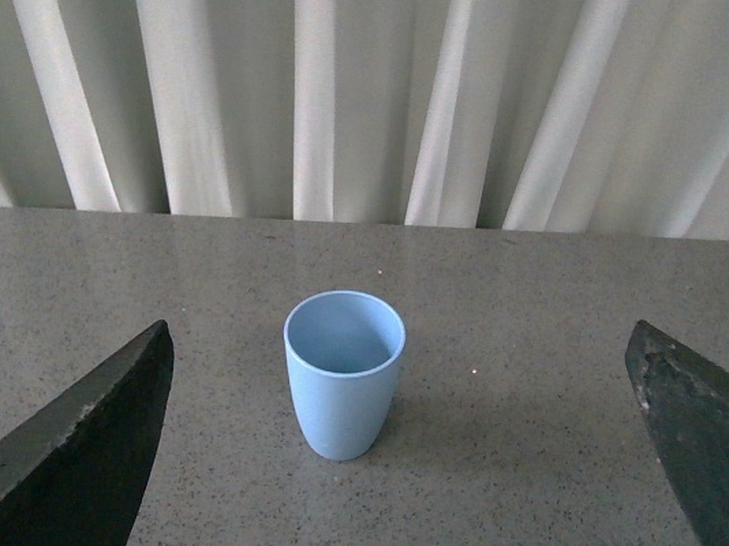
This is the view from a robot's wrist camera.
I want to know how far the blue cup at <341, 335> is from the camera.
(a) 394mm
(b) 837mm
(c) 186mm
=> (a) 394mm
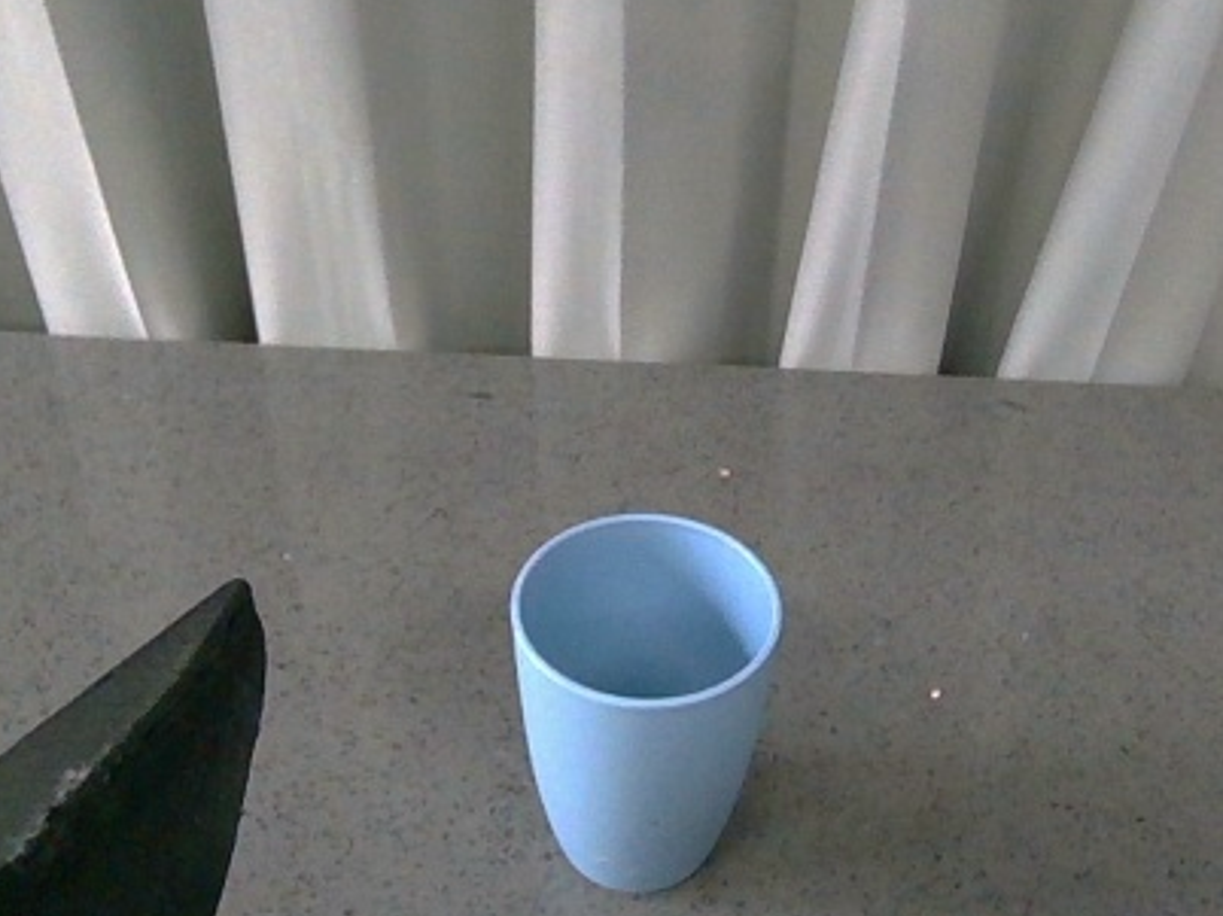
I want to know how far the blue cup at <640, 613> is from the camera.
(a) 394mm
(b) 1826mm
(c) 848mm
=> (a) 394mm
